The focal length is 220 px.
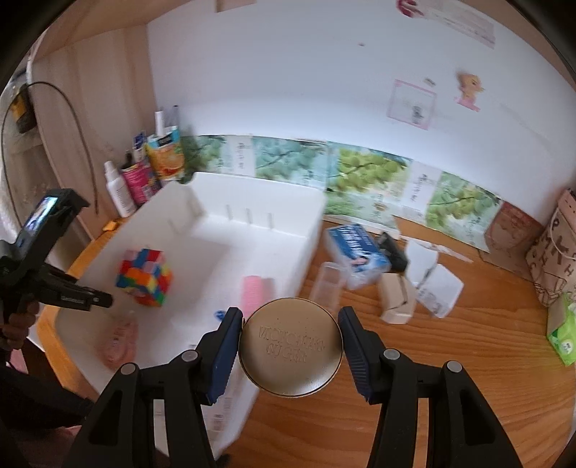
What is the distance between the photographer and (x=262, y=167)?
1.434ft

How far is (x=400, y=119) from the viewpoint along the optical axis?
0.912ft

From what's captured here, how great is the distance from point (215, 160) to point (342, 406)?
514mm

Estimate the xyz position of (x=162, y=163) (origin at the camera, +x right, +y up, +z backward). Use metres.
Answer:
(-0.276, 0.195, -0.392)

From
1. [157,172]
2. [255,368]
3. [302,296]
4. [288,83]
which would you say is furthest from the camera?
[157,172]

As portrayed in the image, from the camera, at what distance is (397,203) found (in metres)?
0.39

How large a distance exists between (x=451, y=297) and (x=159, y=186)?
1.905ft

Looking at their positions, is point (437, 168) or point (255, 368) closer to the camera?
point (255, 368)

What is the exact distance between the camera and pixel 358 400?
0.18 metres

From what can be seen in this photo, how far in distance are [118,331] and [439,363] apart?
395 mm

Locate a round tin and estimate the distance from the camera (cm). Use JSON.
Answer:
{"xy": [291, 348], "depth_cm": 9.4}

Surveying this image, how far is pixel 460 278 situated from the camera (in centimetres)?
27.9

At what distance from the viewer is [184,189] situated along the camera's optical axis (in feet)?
1.07

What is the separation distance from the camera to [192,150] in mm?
456

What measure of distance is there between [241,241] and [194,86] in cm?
35.0

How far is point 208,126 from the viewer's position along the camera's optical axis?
15.53 inches

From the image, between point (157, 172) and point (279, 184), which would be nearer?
point (279, 184)

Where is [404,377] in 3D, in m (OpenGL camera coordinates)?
(0.038, -0.041, -0.059)
